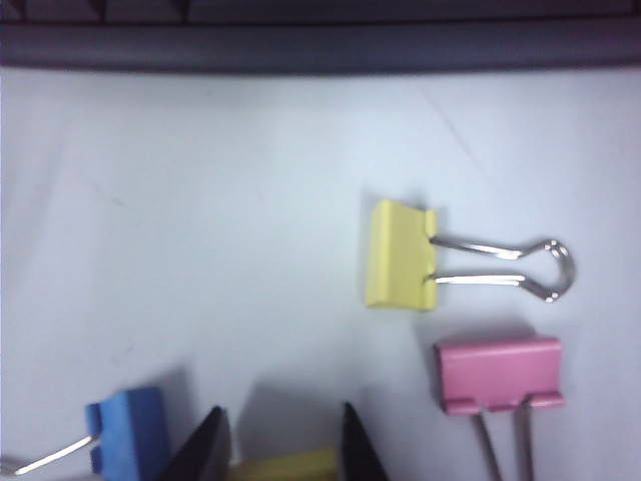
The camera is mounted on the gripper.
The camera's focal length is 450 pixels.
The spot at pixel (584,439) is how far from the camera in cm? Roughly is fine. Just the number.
9
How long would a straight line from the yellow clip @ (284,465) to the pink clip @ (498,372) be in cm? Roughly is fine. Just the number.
5
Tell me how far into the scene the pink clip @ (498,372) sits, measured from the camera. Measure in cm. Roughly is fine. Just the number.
9
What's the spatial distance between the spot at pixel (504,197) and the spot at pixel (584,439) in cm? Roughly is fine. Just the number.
5
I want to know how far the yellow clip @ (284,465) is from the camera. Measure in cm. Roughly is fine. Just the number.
10
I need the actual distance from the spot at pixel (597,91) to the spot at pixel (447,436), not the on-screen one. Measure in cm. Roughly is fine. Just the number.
9
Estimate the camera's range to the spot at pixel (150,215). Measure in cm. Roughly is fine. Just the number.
12
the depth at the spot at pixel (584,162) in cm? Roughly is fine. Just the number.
11
